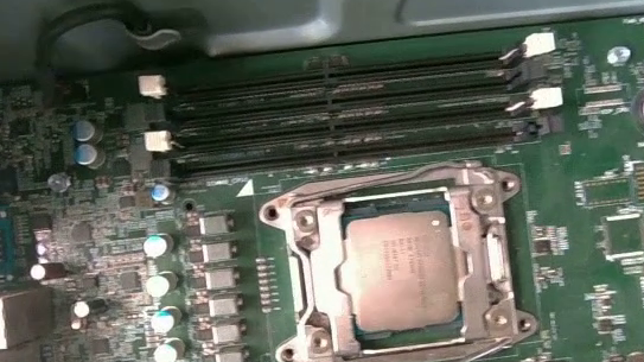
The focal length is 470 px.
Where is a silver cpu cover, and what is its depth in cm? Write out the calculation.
Location: (391, 273)
Edge pixels: (296, 281), (508, 254)
Span in pixels = √((508 - 296)² + (281 - 254)²) = 214 px
Physical span ≈ 8.2 cm
Distance = focal length × physical span / span in pixels = 470 × 8.2 / 214 = 18.0 cm
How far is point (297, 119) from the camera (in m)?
0.184
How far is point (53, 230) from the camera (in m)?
0.183
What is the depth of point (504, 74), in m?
0.183
